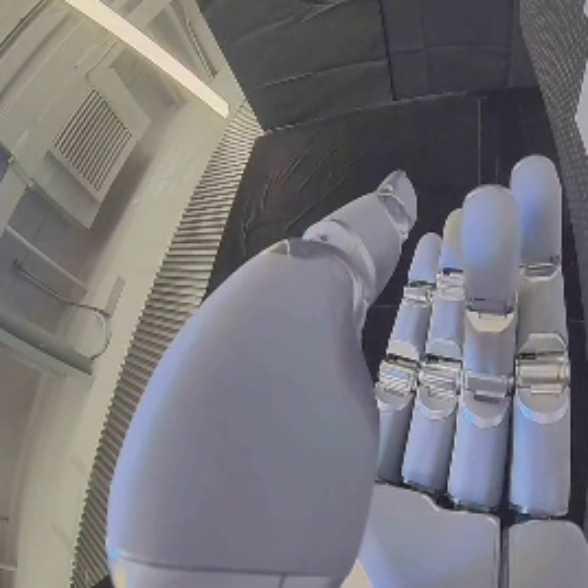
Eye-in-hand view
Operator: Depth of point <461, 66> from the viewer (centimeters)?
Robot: Roughly 85.0 cm from the viewpoint.
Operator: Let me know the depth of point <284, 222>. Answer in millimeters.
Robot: Around 1088 mm.
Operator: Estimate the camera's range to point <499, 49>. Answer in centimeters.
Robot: Its depth is about 73.3 cm.
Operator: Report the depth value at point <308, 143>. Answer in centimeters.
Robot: Depth: 123.2 cm.
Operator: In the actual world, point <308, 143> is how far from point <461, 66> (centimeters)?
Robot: They're about 67.4 cm apart.
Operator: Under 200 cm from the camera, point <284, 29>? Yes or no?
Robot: yes
